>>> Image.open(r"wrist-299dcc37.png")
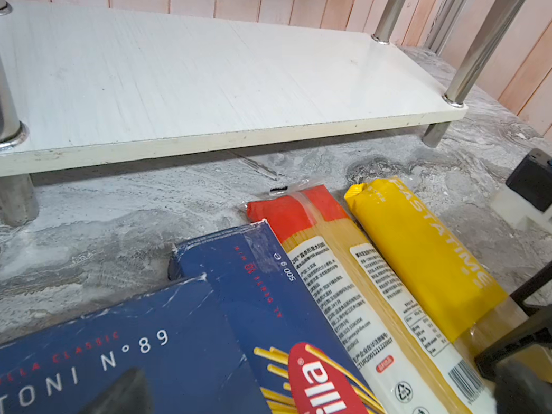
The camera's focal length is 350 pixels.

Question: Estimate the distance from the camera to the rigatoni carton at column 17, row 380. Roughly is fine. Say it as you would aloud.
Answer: Fifteen centimetres.

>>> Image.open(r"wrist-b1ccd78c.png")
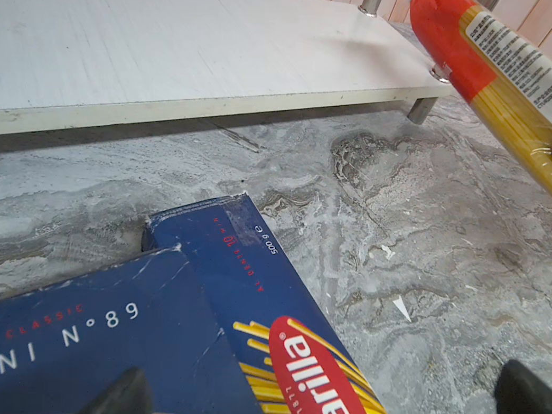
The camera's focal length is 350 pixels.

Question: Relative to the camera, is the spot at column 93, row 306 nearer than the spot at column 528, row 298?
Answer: Yes.

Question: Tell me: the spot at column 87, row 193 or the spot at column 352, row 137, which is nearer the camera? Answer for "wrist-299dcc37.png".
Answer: The spot at column 87, row 193.

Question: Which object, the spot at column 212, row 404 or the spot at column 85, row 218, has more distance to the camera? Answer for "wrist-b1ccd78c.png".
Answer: The spot at column 85, row 218.

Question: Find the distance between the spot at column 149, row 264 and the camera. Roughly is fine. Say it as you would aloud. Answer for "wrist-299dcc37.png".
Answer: Twenty-seven centimetres.

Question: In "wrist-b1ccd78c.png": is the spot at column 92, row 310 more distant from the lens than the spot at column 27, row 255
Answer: No.

